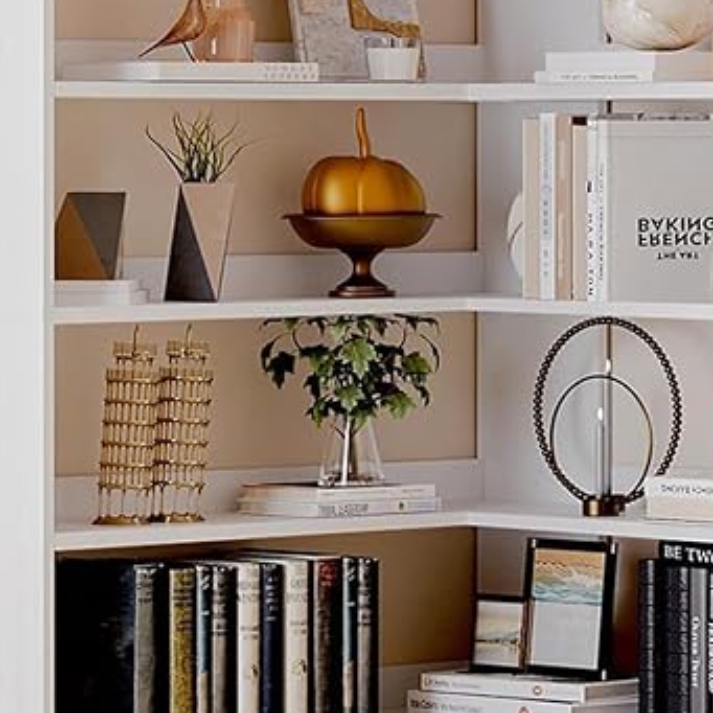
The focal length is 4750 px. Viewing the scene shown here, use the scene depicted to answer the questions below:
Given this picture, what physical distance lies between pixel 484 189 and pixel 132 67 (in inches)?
39.9

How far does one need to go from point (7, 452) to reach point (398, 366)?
2.53 ft

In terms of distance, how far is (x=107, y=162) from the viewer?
23.0 ft

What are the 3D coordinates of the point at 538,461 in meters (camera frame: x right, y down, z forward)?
(0.29, 0.16, 7.44)

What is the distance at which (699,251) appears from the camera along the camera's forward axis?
6986 millimetres

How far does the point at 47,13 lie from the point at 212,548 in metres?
1.07

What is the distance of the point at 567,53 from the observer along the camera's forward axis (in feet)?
23.6

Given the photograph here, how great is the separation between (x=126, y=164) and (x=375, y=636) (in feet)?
2.59

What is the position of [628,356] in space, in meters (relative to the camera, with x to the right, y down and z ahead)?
(0.42, 0.00, 7.30)

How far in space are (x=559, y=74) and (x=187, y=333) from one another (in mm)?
693

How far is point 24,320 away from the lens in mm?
6531

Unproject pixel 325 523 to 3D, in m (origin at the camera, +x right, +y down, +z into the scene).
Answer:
(-0.05, 0.24, 6.89)

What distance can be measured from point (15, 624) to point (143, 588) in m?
0.21

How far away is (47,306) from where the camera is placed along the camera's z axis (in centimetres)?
649

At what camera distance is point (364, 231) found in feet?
23.0

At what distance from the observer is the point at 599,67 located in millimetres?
6910

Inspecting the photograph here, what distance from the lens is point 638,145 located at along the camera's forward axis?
22.7 feet

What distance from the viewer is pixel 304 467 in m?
7.35
